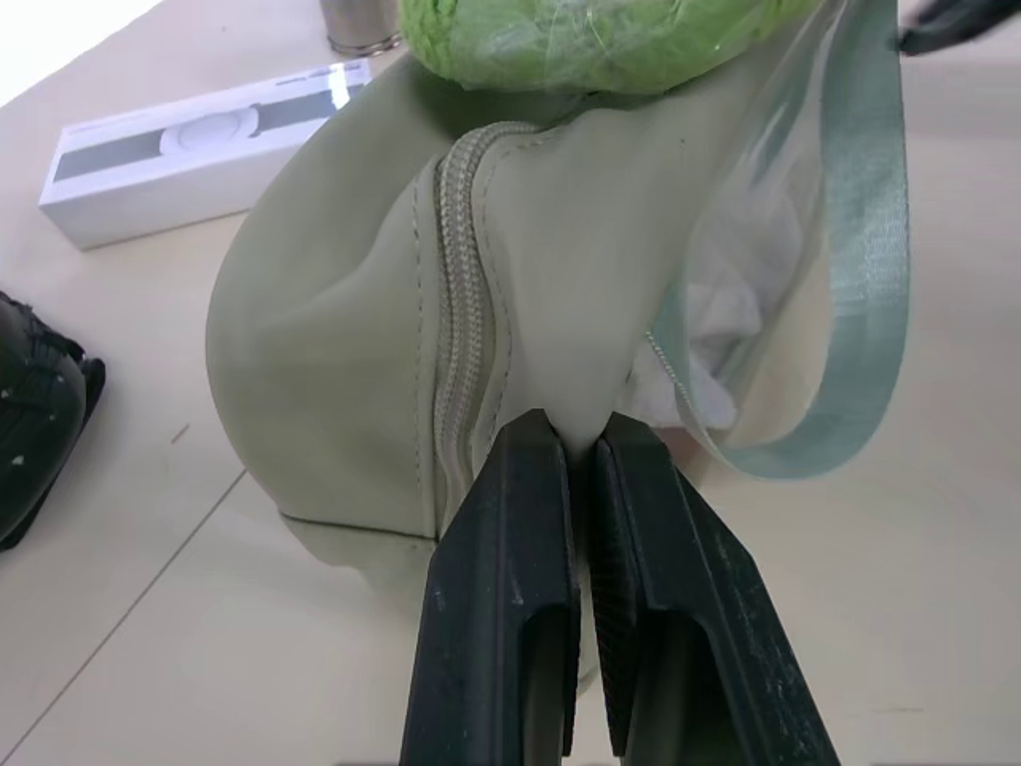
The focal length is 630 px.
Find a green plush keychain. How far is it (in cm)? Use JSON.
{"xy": [622, 47], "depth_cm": 9.6}
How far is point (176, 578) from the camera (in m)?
0.235
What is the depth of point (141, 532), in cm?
24.8
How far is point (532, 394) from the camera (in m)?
0.093
